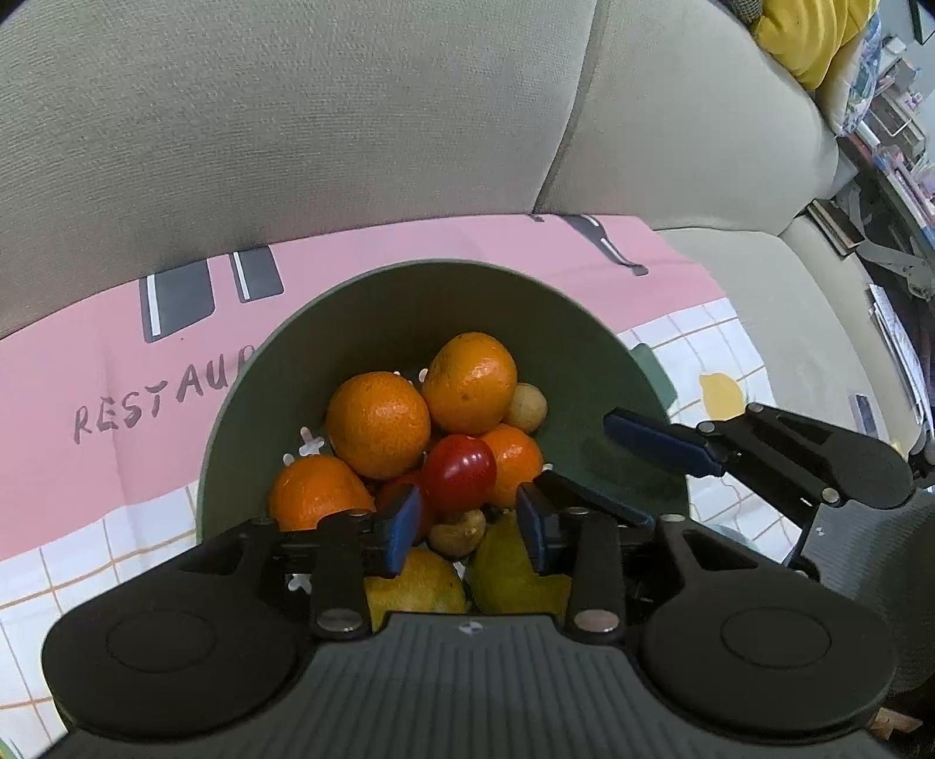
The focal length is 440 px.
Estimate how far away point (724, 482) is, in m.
0.27
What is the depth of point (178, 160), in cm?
15.5
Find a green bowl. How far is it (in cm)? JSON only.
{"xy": [391, 317], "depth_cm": 16.2}
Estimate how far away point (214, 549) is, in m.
0.08
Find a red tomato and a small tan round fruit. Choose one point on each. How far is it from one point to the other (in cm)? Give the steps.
Red tomato: at (459, 470), depth ≈ 15.6 cm
Small tan round fruit: at (456, 539), depth ≈ 16.6 cm
Difference in the image plane ≈ 3.0 cm
Depth difference = 16.6 - 15.6 = 1.0 cm
Distance = √(difference in the image plane² + depth difference²) = √(3.0² + 1.0²) = 3.2 cm
